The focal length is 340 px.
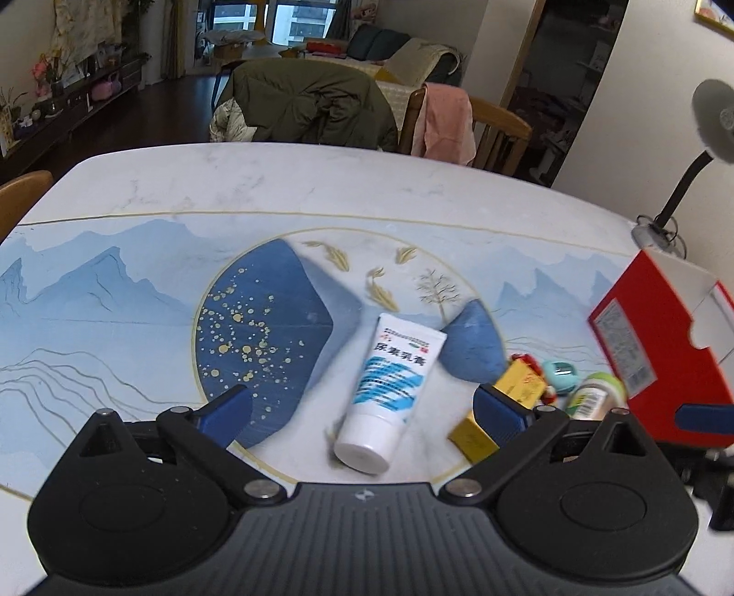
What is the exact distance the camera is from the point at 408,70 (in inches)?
70.63

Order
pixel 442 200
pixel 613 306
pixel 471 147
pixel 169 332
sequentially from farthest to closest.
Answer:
pixel 471 147 > pixel 442 200 > pixel 613 306 > pixel 169 332

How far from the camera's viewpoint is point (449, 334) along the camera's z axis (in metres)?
0.279

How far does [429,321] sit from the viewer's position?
284mm

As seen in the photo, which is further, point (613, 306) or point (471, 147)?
point (471, 147)

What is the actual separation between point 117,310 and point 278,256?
151 millimetres

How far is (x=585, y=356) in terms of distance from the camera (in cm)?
29.5

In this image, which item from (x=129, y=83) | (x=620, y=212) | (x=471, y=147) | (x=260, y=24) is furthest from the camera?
(x=260, y=24)

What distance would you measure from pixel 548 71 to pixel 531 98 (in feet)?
2.289

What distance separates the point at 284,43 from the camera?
343.9cm

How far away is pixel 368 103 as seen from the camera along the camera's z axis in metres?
0.963

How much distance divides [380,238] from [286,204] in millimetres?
110

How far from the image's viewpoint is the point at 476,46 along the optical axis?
1.486 metres

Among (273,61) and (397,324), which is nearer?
(397,324)

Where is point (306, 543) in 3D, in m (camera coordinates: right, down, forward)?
(-0.009, 0.038, 0.046)

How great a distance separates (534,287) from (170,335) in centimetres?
35.8

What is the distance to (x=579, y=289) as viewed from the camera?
0.371m

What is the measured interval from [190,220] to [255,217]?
2.72 inches

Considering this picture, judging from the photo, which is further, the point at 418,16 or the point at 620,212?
the point at 418,16

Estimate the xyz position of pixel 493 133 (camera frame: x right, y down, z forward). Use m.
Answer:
(0.467, -0.620, 1.061)

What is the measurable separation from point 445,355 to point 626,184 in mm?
1021

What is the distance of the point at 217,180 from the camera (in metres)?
0.370

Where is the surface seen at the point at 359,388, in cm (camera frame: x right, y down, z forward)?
(-0.2, 5.0, 20.4)
